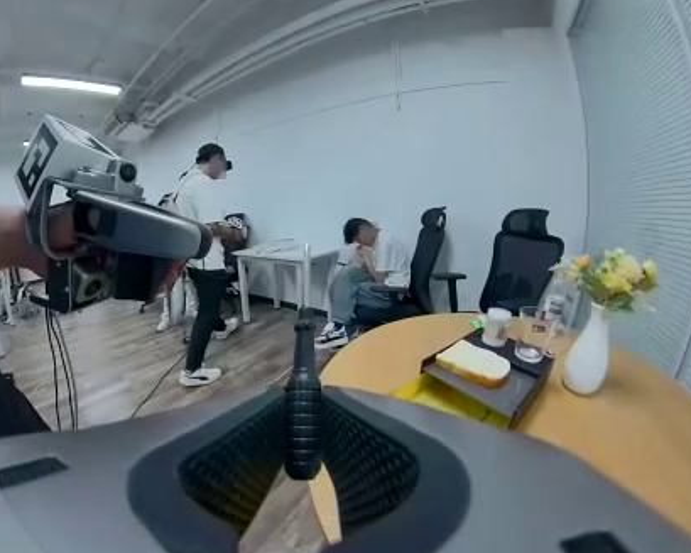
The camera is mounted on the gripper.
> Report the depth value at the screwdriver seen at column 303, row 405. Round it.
0.1 metres.
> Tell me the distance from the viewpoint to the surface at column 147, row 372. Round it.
1.5 metres.
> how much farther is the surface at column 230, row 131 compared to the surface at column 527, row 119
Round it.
1.3 metres.
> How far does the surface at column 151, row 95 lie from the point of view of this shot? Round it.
2.8 metres.
